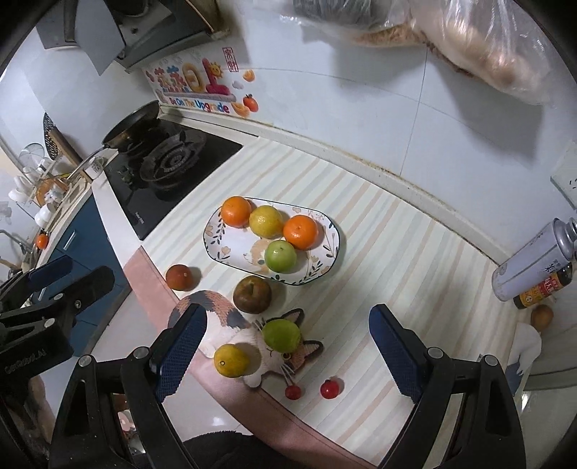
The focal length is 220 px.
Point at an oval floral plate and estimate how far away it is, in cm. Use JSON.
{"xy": [239, 248], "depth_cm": 44.5}
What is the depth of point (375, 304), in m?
0.361
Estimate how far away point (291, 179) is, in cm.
52.3
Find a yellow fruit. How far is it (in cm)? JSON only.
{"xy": [231, 362], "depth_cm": 30.1}
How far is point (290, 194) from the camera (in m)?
0.500
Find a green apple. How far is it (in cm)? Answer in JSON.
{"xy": [279, 254], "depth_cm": 36.1}
